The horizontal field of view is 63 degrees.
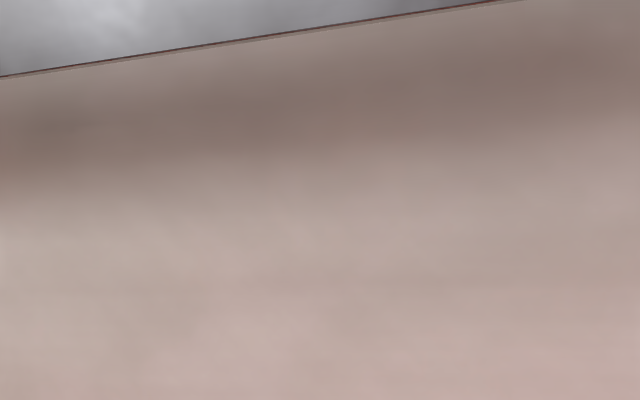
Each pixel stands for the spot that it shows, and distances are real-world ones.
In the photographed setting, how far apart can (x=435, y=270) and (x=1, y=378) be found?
746 millimetres

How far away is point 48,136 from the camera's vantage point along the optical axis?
72.8 cm

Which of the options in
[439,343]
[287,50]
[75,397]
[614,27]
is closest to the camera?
[614,27]

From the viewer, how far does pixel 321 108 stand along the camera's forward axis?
0.630 metres

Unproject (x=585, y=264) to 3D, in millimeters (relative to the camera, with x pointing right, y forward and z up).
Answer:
(309, 609, -75)

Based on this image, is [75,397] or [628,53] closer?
[628,53]

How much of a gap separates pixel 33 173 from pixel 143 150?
18.4 centimetres

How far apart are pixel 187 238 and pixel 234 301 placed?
110 mm

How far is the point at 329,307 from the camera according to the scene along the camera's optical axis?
70.0 cm

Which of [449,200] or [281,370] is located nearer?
[449,200]

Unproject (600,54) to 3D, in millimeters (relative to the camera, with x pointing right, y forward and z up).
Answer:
(294, 547, 152)

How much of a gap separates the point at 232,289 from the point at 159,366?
0.189 metres

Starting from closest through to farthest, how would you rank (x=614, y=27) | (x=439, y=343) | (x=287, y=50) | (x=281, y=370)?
(x=614, y=27), (x=287, y=50), (x=439, y=343), (x=281, y=370)

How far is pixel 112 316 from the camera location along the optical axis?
0.788 m

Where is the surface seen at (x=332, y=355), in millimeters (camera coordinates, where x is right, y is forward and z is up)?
(17, 720, -214)

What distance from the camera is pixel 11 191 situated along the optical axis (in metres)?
0.768

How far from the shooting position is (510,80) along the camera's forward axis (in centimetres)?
57.3

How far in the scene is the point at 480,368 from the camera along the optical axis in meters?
0.675

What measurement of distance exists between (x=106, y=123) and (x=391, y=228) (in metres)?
0.403

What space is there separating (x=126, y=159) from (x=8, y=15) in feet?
0.873

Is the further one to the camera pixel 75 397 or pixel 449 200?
pixel 75 397

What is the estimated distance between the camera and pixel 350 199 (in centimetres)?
65.2

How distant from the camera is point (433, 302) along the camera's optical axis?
0.665 m
